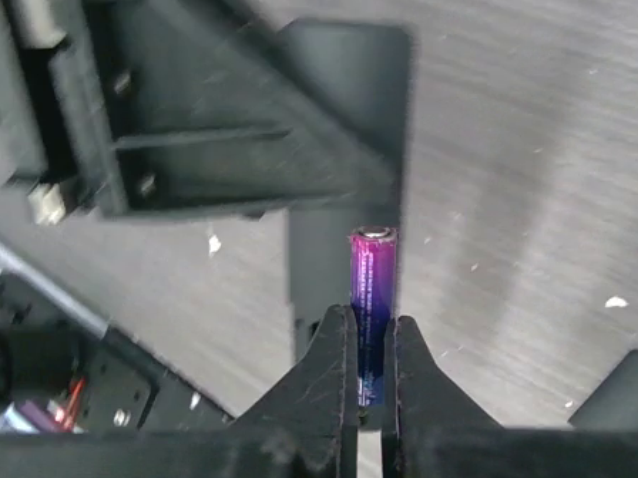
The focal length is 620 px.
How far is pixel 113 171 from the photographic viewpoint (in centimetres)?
18.0

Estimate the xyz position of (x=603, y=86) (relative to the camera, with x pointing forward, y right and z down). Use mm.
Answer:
(334, 161, -87)

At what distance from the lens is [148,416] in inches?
19.11

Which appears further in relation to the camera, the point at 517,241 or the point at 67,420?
the point at 67,420

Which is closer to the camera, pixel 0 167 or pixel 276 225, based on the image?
pixel 276 225

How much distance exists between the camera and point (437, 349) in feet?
1.225

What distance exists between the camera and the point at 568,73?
0.344m

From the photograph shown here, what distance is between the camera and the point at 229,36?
0.561ft

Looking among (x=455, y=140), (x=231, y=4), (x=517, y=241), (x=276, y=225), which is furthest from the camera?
(x=276, y=225)

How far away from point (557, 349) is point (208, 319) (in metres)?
0.251

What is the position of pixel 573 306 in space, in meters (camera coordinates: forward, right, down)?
(0.334, 0.144, 0.038)

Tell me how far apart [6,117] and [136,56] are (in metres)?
0.037

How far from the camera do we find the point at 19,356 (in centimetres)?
47.0

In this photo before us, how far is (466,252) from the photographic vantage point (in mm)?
368

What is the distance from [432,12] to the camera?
390mm

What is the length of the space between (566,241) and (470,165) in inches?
2.90

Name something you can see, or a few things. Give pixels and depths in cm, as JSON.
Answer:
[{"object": "battery", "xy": [375, 266], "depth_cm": 12.0}]

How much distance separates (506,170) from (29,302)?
0.415 m
